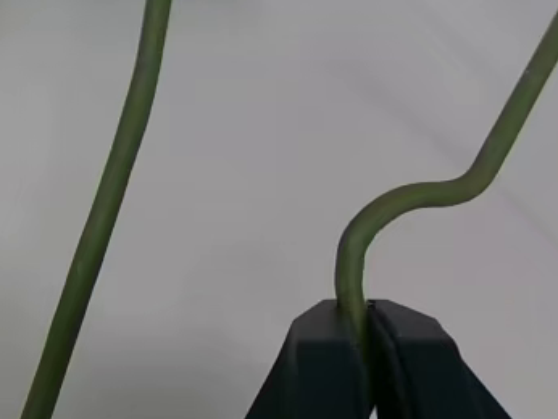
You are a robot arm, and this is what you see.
[request] What is the depth value of the point at (373,332) (cm)? Answer in JSON.
[reply] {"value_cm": 8.5}
[request] Say whether the point at (12,28) sits closer to the lens than the point at (400,205) does. Answer in JSON.
[reply] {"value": false}
[request] does the camera sit more than 10 centimeters from the point at (458,363)
Answer in JSON.
[reply] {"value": false}
[request] Which one is more distant from the lens: the point at (418,360) or the point at (339,260)? Answer in JSON.
[reply] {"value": "point at (339,260)"}
[request] How far is the point at (270,400) from me, looking through this camera (cm)? Answer in JSON.
[reply] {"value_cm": 7.2}
[request] Find the real distance, not the image one, between the point at (373,332) and the point at (339,260). In cm, please. Answer in JSON.
[reply] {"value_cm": 1.4}
